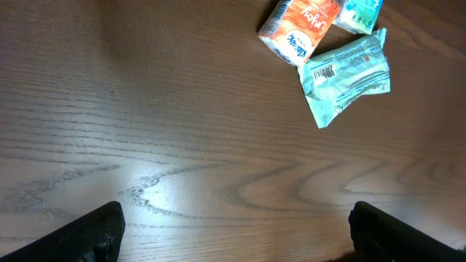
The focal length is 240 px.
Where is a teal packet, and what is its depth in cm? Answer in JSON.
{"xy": [345, 73], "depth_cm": 26.1}
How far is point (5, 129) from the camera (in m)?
0.185
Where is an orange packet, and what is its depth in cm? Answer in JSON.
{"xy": [293, 30], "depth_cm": 21.9}
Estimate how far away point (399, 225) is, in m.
0.070
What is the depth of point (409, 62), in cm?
34.2
